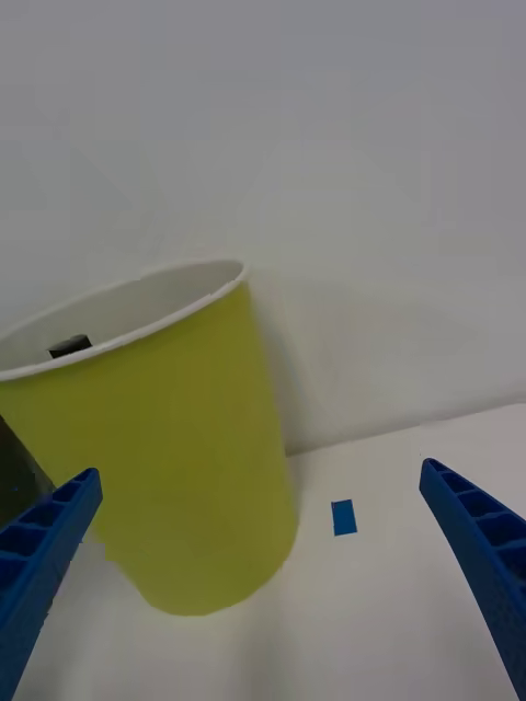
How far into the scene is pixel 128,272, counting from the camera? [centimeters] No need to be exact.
40 centimeters from the camera.
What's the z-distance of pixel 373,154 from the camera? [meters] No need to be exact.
Its depth is about 0.35 meters.
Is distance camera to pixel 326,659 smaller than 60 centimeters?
yep
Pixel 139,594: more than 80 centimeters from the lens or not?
nope
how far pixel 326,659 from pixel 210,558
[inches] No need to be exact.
Approximately 4 inches.
